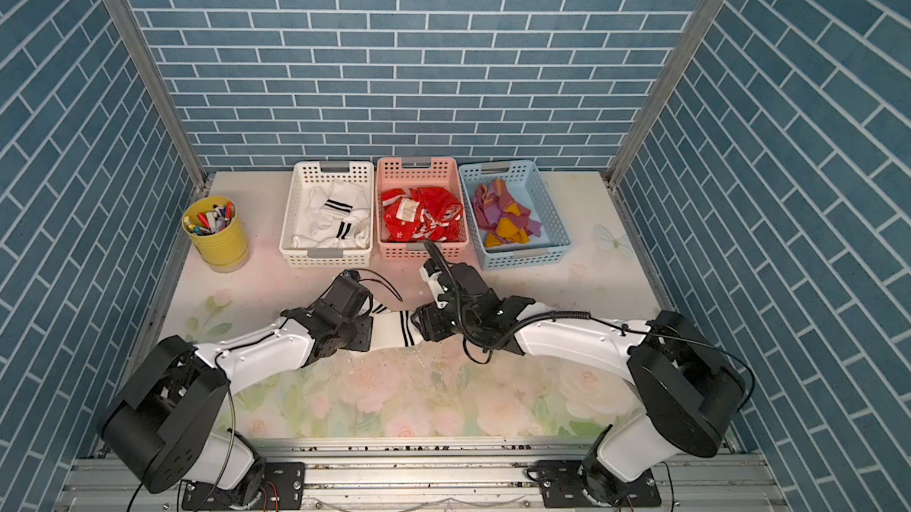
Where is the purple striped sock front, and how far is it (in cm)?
(504, 221), 104.5 cm
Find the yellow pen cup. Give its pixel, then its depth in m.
(211, 223), 0.964 m
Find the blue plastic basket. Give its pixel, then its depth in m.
(522, 179), 1.197 m
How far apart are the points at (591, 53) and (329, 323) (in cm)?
81.9
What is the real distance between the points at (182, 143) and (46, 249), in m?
0.50
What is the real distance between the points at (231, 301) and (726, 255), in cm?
103.9
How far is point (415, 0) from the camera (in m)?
0.89
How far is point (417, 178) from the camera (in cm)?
120.8
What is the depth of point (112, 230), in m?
0.89
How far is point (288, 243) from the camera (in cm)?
104.7
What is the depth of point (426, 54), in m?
0.98
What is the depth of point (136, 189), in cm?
97.8
